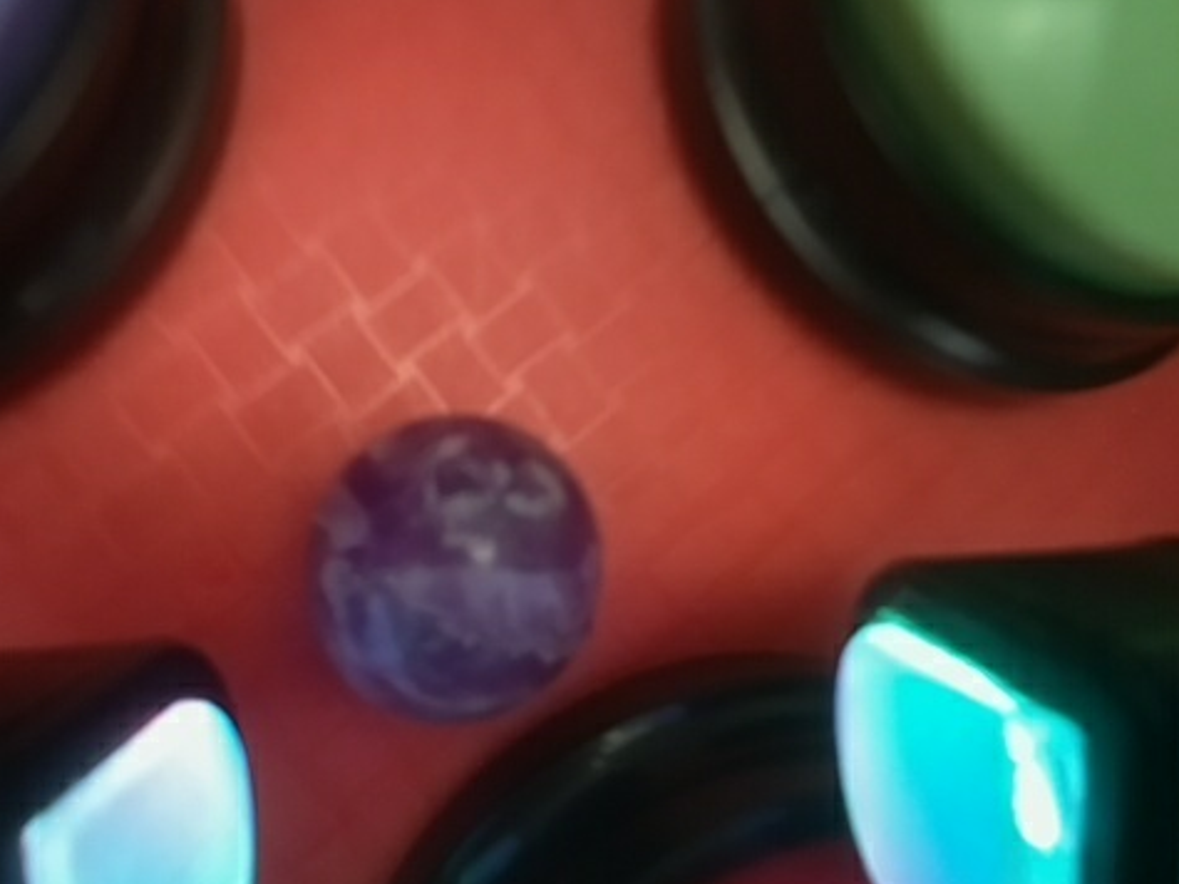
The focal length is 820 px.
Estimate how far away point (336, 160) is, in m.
0.09
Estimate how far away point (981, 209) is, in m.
0.08
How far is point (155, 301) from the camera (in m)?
0.08
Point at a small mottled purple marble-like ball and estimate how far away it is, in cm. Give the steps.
Position in the image: (460, 567)
Edge pixels: (455, 415), (455, 721)
Size in pixels = 721 - 415 = 306 px
Physical size: about 2.4 cm
Distance from the camera = focal length * physical size / size in pixels = 820 * 2.4 / 306 = 6.4 cm
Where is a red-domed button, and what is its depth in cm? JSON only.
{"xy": [621, 860], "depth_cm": 6.7}
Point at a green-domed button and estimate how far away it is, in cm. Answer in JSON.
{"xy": [1093, 26], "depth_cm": 7.3}
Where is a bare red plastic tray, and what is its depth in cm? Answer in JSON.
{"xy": [475, 162], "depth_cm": 8.9}
